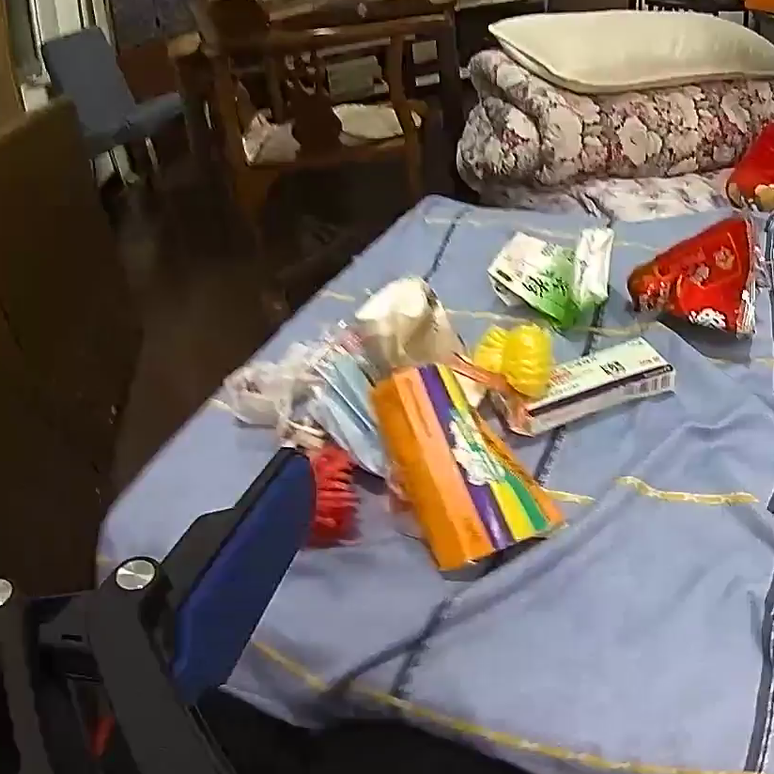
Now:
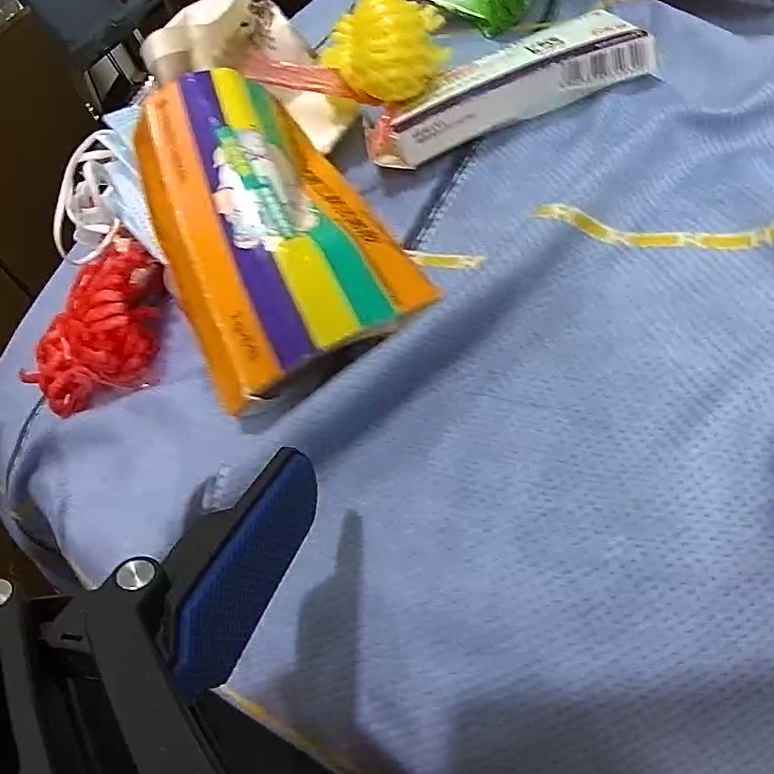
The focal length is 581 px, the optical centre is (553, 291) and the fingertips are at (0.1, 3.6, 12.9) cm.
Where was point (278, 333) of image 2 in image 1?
[494, 531]
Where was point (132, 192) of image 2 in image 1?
[347, 416]
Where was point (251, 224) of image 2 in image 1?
[477, 471]
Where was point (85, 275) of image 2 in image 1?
[311, 464]
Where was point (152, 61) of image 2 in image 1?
[373, 335]
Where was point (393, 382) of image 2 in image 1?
[545, 561]
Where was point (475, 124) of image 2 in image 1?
[573, 415]
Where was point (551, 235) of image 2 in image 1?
[626, 492]
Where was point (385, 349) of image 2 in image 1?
[545, 544]
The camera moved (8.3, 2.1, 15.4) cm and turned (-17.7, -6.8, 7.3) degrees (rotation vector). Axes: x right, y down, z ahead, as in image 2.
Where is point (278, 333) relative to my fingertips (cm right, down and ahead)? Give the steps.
Match in image 1: (494, 531)
Lens distortion: large, but it mostly cancels out here
Corrected for the turn = (494, 531) rotated by (17.7, 6.8, -7.3) degrees = (583, 340)
Disparity in x = 583 - 278 = 305 px
Pixels from centre = 583 - 553 = 30 px
Depth = (focal length · move right - pixels from centre · move ahead) / disparity = (581 · 8.3 - 30 · 15.4) / 305 = (4822.3 - 462) / 305 = 4360.3 / 305 = 14.3 cm
Right of the camera ≈ -7.4 cm
Down from the camera ≈ 1.1 cm
From the fingertips = (right, down, depth) - fingertips = (-7.4, 1.1, 14.3) - (0.1, 3.6, 12.9) = (-7.5, -2.5, 1.4) cm
Between the fingers? no
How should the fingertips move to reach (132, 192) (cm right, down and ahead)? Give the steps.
Match in image 1: (347, 416)
Lens distortion: too large to triangulate
Depth ≈ 18.0 cm
Right of the camera ≈ -16.4 cm
Down from the camera ≈ -3.9 cm
From the fingertips = (right, down, depth) - fingertips = (-16.4, -3.9, 18.0) - (0.1, 3.6, 12.9) = (-16.5, -7.5, 5.1) cm
Between the fingers? no
